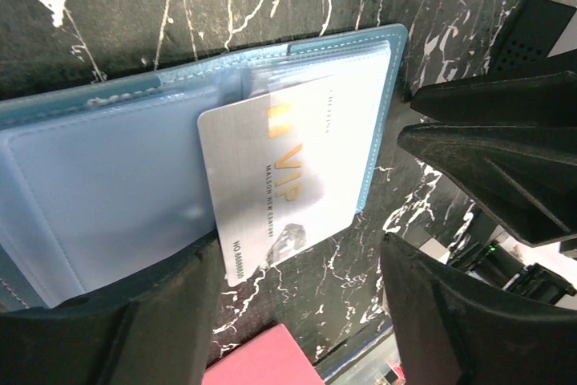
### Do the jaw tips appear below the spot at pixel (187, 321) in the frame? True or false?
False

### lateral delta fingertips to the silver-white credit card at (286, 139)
Left by 0.2 inches

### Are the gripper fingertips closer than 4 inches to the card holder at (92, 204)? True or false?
True

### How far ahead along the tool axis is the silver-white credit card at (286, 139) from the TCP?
Approximately 0.6 inches

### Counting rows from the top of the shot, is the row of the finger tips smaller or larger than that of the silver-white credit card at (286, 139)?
Larger

